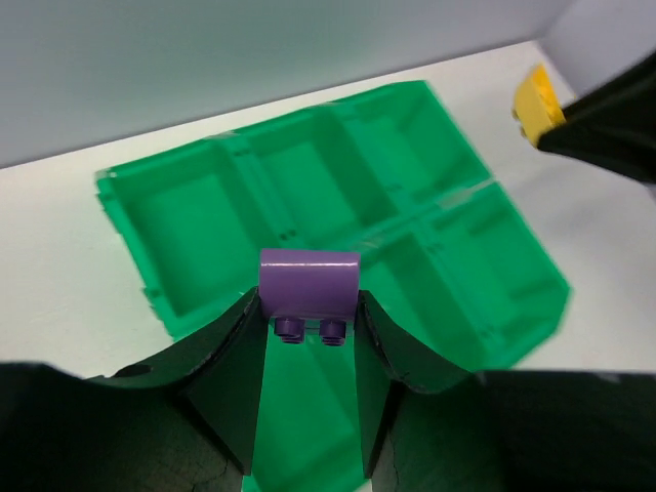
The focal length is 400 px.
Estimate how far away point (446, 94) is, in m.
0.578
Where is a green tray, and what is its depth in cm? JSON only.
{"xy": [372, 173], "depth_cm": 40.0}
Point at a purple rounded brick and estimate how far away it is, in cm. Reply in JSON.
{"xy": [303, 284], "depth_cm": 12.8}
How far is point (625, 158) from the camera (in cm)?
26.8
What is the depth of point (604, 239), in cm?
55.8
